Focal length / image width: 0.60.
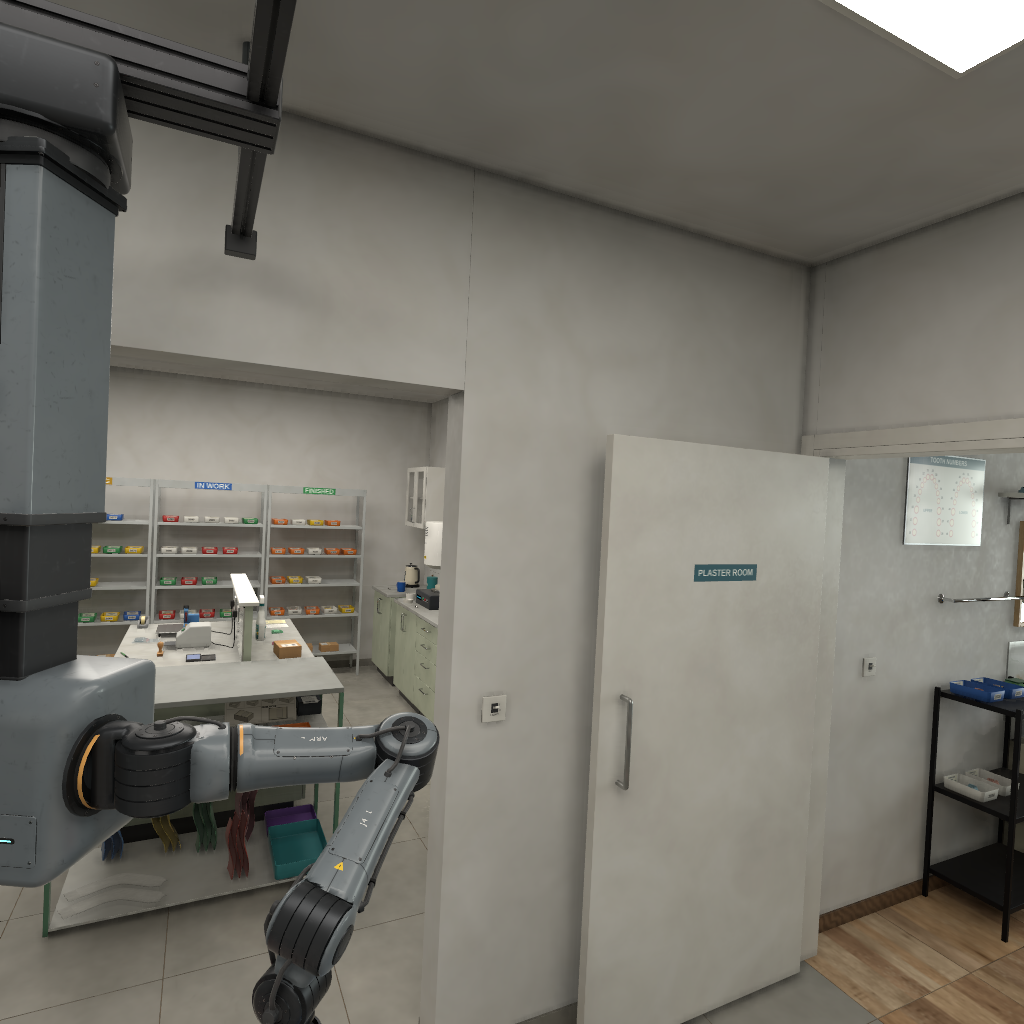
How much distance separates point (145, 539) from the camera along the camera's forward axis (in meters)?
5.74

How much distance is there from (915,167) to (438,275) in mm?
1409

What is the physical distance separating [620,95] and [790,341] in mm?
1353

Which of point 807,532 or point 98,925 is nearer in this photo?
point 807,532

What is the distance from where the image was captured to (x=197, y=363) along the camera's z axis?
1.72m

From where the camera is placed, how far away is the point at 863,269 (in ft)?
7.81

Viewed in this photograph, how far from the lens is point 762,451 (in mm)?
2297

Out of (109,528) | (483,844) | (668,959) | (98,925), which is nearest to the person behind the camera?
(483,844)

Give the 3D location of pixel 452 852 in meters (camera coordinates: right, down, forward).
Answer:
(-0.187, 1.070, 1.989)

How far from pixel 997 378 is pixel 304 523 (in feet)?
17.74

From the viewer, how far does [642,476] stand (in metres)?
2.06

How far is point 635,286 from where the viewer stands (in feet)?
7.25

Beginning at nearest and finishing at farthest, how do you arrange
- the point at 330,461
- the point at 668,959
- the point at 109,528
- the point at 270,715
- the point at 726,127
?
the point at 726,127 → the point at 668,959 → the point at 270,715 → the point at 109,528 → the point at 330,461

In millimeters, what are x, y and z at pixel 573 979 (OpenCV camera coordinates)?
(215, 1632, 2209)

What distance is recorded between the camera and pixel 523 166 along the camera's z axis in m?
1.92

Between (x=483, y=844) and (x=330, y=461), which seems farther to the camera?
(x=330, y=461)

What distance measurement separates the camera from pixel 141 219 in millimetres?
1558

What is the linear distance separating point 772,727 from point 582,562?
3.281 feet

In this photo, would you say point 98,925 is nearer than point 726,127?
No

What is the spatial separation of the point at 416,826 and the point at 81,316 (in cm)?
326.2

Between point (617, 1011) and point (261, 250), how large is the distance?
2591 mm

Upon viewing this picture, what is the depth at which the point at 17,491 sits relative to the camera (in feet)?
2.76

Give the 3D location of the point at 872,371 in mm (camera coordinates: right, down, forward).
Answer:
(1330, -518, 2333)
